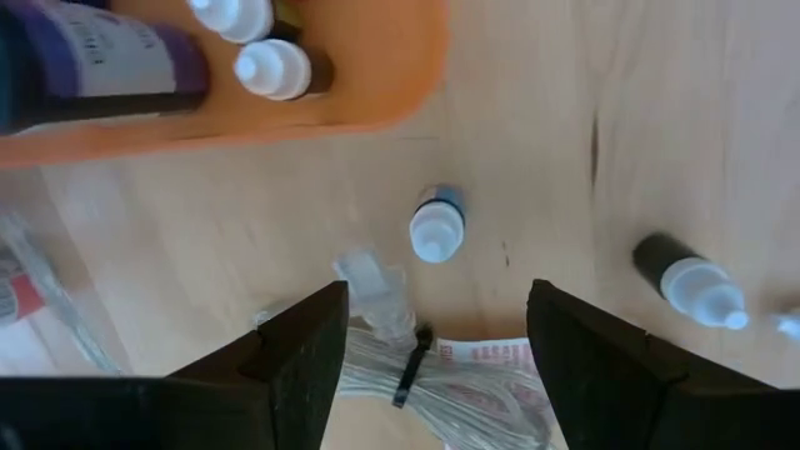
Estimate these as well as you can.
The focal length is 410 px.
Q: If you scanned the image starting at its right edge, which would you reach last, the white cap located at x=438, y=230 or the dark bottle located at x=690, y=280?
A: the white cap
Q: If this photo were flipped left to right, would the dark bottle located at x=690, y=280 appear to the left or right of the white cap located at x=438, y=230?
A: left
